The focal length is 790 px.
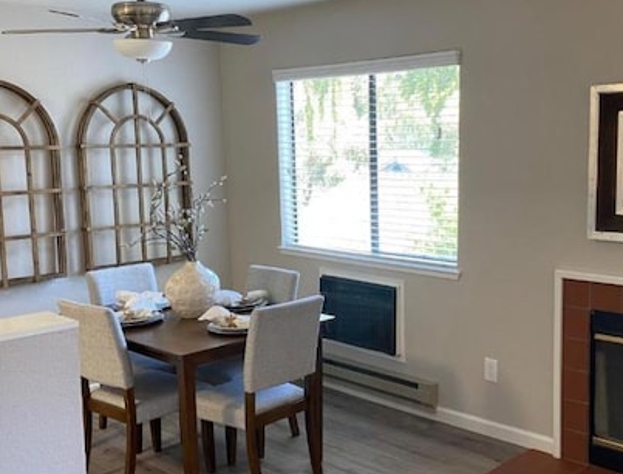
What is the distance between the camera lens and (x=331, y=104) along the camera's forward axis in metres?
4.83

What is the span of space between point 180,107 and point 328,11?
1251 millimetres

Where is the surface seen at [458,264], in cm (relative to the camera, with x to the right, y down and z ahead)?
(78, 15, 414)

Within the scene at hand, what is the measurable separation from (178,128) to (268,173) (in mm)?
653

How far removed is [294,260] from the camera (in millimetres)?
5184

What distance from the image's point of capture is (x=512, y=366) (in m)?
3.94

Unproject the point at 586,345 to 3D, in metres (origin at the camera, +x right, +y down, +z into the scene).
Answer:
(1.27, 0.50, 3.59)

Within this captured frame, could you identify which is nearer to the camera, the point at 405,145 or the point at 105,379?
the point at 105,379

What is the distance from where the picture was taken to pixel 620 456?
3.53 m

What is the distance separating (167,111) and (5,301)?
61.2 inches

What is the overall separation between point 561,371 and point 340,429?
4.01 ft

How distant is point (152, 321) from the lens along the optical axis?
3.68 meters

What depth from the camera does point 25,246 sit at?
15.2 ft

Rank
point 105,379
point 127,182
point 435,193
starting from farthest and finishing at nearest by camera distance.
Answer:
1. point 127,182
2. point 435,193
3. point 105,379

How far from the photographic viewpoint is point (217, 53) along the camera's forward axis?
549cm

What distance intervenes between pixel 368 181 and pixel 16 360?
3.04 m

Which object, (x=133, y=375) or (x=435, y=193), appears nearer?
(x=133, y=375)

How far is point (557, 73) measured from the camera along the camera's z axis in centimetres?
360

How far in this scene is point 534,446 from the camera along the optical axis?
12.7 feet

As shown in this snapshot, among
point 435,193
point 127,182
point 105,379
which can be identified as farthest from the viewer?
point 127,182

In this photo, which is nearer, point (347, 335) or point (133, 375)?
point (133, 375)

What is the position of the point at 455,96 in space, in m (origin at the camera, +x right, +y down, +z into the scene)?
(0.75, -0.73, 4.09)

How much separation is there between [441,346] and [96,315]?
1.89 meters
